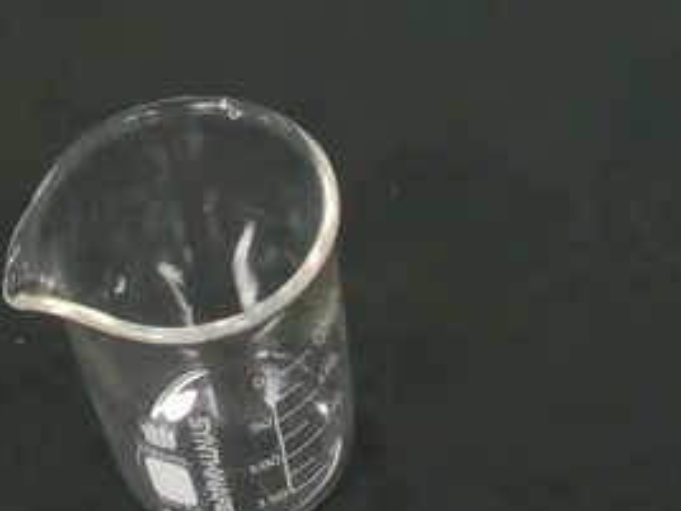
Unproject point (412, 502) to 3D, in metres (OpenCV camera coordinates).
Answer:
(0.018, 0.062, 0.392)

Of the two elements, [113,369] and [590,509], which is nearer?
[113,369]

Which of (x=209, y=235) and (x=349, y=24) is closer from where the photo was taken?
(x=209, y=235)

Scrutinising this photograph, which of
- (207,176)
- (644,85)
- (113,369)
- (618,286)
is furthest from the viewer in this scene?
(644,85)

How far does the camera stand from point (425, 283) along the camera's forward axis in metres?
0.43

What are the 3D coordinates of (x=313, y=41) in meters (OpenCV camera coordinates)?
(-0.008, -0.067, 0.487)

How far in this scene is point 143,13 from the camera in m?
0.50

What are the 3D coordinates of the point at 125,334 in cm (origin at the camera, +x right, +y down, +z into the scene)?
(-4.3, 1.6, 31.2)

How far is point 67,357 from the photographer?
0.42 metres

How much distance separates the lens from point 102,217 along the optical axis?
1.168 feet

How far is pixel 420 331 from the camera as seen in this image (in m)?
0.42

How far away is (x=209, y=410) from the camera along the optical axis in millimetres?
339

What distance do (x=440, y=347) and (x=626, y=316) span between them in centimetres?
5.0

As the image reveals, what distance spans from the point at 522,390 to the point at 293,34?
0.15 meters

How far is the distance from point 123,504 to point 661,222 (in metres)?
0.17

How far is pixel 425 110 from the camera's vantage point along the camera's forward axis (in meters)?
0.47

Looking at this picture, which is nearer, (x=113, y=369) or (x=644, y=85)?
(x=113, y=369)

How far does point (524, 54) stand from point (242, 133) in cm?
14.9

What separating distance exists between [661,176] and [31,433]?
7.50 inches

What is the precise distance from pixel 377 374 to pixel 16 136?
142 mm

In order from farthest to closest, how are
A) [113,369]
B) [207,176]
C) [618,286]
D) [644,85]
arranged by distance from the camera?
1. [644,85]
2. [618,286]
3. [207,176]
4. [113,369]

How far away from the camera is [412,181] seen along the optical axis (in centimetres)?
45.2

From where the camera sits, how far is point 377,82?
47.5cm
